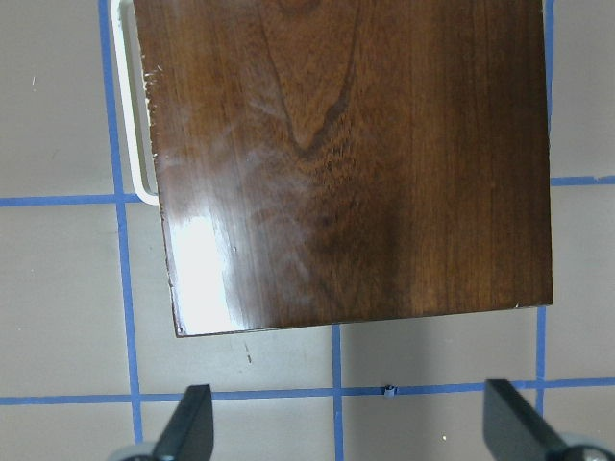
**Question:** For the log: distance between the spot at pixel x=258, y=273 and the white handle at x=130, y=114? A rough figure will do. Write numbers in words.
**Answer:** one hundred sixty-three millimetres

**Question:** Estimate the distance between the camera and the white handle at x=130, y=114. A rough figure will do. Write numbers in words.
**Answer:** three hundred forty-three millimetres

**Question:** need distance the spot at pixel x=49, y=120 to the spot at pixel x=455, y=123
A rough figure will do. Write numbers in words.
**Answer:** four hundred forty-three millimetres

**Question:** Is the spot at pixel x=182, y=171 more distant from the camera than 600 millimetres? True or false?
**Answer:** false

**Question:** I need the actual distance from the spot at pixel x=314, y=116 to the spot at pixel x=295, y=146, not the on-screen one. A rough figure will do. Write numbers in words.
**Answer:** twenty-three millimetres

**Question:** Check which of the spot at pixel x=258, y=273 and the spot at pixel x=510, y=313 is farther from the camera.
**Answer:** the spot at pixel x=510, y=313

